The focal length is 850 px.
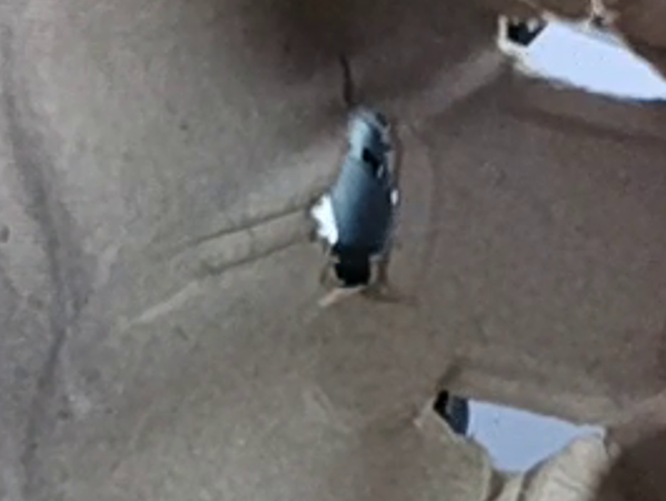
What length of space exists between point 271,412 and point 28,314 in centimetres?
2.7

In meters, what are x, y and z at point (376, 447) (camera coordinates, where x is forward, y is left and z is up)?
(0.088, -0.005, -0.021)

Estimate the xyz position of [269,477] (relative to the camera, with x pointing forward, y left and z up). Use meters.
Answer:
(0.084, 0.007, -0.023)

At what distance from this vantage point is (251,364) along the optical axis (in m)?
0.083

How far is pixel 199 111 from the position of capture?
0.242 ft

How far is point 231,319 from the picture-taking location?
8.1cm

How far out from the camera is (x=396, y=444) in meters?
0.088

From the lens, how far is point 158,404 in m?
0.078

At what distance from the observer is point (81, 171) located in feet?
0.224

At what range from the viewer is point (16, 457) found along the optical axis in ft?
0.239

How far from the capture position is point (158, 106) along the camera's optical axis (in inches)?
2.82

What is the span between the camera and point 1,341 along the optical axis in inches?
2.76

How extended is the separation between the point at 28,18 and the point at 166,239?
0.023 metres

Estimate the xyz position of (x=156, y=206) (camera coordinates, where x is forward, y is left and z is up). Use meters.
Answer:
(0.073, 0.015, 0.004)
